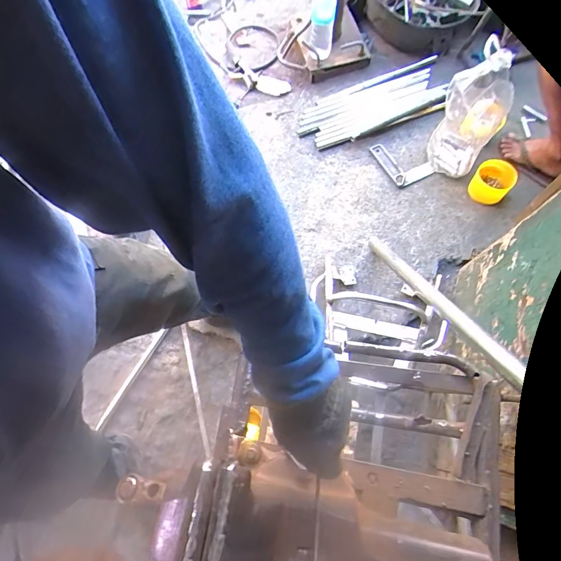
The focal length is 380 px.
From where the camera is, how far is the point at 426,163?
1269 mm

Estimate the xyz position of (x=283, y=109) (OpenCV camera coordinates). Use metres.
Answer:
(0.012, -0.619, 1.359)

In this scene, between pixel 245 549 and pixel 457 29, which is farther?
pixel 457 29

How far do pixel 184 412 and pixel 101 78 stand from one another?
104.3 centimetres

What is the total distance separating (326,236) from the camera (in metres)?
1.21

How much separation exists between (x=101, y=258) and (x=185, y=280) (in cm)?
17.4

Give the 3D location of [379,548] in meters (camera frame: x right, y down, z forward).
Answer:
(0.112, 0.303, 0.425)

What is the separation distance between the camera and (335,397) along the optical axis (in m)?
0.39

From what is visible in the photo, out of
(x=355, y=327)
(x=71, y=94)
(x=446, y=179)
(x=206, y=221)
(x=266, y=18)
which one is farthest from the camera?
(x=266, y=18)

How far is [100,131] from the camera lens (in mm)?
156

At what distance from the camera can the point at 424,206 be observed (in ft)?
3.98

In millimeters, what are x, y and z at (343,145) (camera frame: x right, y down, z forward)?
(217, -466, 1298)

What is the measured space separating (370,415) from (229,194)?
0.46 meters

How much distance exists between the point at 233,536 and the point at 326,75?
1433mm

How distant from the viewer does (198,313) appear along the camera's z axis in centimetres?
85.6

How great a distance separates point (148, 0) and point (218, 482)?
0.41 metres

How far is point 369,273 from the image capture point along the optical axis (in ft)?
3.76

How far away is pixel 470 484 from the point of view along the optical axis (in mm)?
513

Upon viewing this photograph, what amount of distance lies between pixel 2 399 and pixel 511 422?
29.54 inches

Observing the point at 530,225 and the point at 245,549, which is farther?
the point at 530,225

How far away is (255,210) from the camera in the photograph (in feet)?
0.74

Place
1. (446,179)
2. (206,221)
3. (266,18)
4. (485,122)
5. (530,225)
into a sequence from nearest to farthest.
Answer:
(206,221) → (530,225) → (485,122) → (446,179) → (266,18)
